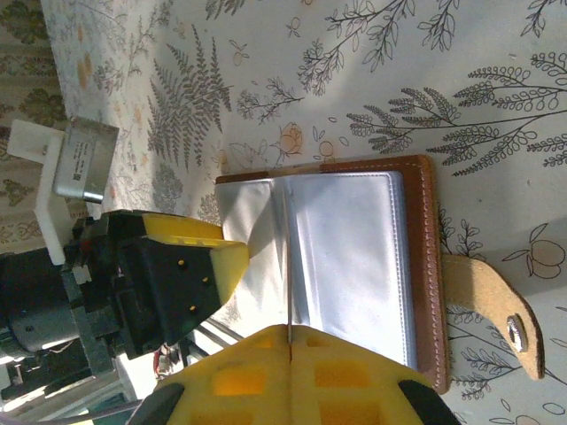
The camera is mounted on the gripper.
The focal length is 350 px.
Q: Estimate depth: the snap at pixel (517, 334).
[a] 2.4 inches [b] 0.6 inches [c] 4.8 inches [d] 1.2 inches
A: c
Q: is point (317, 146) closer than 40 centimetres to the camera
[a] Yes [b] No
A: a
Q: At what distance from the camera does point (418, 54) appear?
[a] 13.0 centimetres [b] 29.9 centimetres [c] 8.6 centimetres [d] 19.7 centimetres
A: a
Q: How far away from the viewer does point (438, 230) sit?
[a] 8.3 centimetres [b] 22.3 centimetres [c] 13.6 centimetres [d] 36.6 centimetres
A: c
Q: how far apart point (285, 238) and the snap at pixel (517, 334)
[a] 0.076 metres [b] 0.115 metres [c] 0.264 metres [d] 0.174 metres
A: b
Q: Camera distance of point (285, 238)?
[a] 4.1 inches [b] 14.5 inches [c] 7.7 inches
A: c
